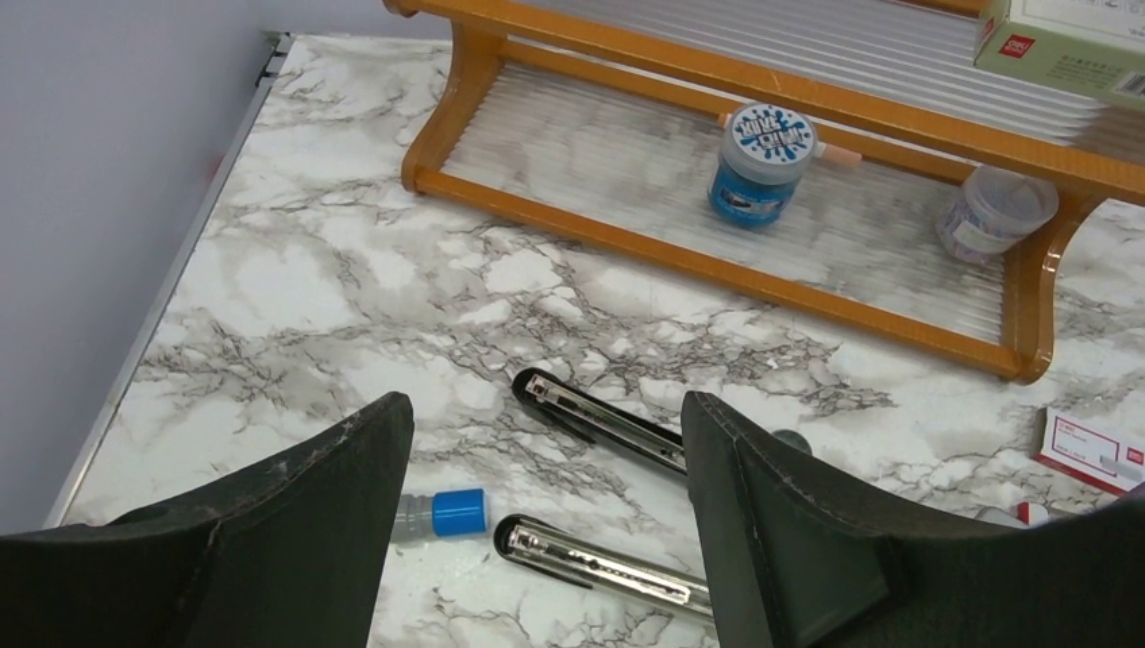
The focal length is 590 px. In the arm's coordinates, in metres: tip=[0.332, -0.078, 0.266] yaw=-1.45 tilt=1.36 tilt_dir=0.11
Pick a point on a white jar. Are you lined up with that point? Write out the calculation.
White jar: at (1003, 205)
Spot straight below the gripper: (551, 541)
Offset right in the image ≈ 0.316 m
Offset up in the image ≈ 0.211 m
Image right, in the arm's axes = (cos(yaw), sin(yaw)) = (cos(-1.45), sin(-1.45)) = (0.121, -0.993)
Image up, in the arm's axes = (-sin(yaw), cos(yaw)) = (0.993, 0.121)
Move = offset right × image right + offset up × image up = 0.316 × (0.121, -0.993) + 0.211 × (0.993, 0.121) = (0.248, -0.288) m
Target = tip + move = (0.332, -0.078) + (0.248, -0.288) = (0.580, -0.366) m
Length of the move = √(0.248² + (-0.288)²) = 0.380 m
Lined up (within 0.02 m)? 0.380 ≥ 0.02, so no
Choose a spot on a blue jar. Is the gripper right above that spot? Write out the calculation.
Blue jar: at (768, 142)
Spot straight below the gripper: (551, 541)
Offset right in the image ≈ 0.152 m
Offset up in the image ≈ 0.259 m
Image right, in the arm's axes = (cos(yaw), sin(yaw)) = (cos(-1.45), sin(-1.45)) = (0.121, -0.993)
Image up, in the arm's axes = (-sin(yaw), cos(yaw)) = (0.993, 0.121)
Move = offset right × image right + offset up × image up = 0.152 × (0.121, -0.993) + 0.259 × (0.993, 0.121) = (0.276, -0.120) m
Target = tip + move = (0.332, -0.078) + (0.276, -0.120) = (0.608, -0.198) m
Length of the move = √(0.276² + (-0.120)²) = 0.301 m
Lined up (within 0.02 m)? 0.301 ≥ 0.02, so no
